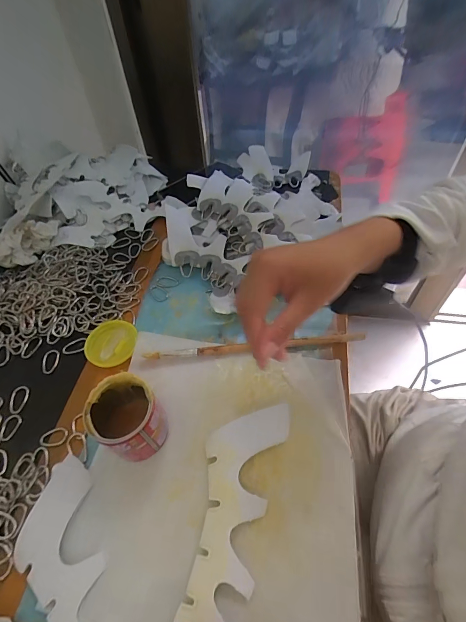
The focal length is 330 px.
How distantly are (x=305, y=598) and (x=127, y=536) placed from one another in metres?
0.16

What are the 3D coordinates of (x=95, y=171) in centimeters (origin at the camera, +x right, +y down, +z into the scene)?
(-24.6, -25.0, 58.5)

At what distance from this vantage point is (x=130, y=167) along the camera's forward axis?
621mm

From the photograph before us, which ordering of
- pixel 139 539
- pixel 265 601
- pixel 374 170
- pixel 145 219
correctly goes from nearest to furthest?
pixel 265 601 → pixel 139 539 → pixel 145 219 → pixel 374 170

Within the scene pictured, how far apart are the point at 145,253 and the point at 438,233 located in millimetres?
400

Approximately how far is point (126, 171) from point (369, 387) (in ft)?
3.47

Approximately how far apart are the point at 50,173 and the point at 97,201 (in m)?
0.10

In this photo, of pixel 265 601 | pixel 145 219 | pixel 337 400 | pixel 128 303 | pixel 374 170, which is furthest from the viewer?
pixel 374 170

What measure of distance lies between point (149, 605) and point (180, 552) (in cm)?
4.1

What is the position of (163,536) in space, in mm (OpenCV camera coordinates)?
(-62, 201, 298)

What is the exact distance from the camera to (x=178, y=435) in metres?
0.35

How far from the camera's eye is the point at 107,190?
0.58m

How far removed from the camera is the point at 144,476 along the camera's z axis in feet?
1.08

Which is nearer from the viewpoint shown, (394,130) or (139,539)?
(139,539)

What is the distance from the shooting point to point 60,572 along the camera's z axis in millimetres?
283

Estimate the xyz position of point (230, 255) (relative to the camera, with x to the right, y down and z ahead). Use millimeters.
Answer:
(-4, -81, 485)

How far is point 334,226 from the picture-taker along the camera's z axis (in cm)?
50.4

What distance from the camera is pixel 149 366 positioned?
0.40 meters

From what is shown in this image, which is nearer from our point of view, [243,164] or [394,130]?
[243,164]

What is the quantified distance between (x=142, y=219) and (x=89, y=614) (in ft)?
1.69

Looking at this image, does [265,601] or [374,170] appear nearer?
[265,601]

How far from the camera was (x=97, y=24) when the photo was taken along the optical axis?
0.66 m

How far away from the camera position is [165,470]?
33.1 cm
